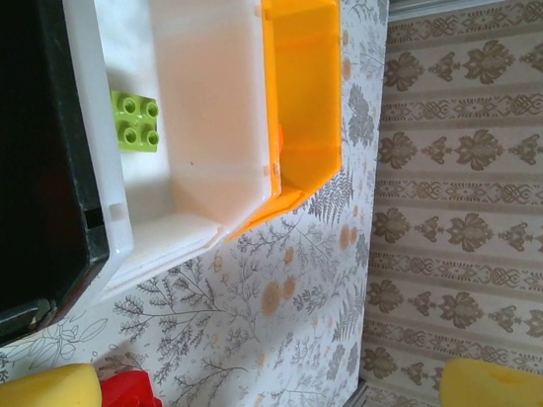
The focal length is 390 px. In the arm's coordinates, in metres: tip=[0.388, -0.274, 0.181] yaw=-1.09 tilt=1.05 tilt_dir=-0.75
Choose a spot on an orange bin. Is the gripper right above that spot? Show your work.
Orange bin: pixel (302, 29)
Spot straight below the gripper: (20, 303)
Error right in the image: about 0.226 m
Error up in the image: about 0.165 m
Image right, in the arm's axes = (cos(yaw), sin(yaw)) = (cos(-1.09), sin(-1.09)) = (0.462, -0.887)
Image up, in the arm's axes = (-sin(yaw), cos(yaw)) = (0.887, 0.462)
Move = error right * image right + error up * image up = 0.226 * (0.462, -0.887) + 0.165 * (0.887, 0.462) = (0.251, -0.124) m
New position = tip + move = (0.388, -0.274) + (0.251, -0.124) = (0.639, -0.398) m
Distance to move = sqrt(0.251^2 + (-0.124)^2) = 0.280 m
Lined up (within 0.02 m)? 0.280 >= 0.02, so no
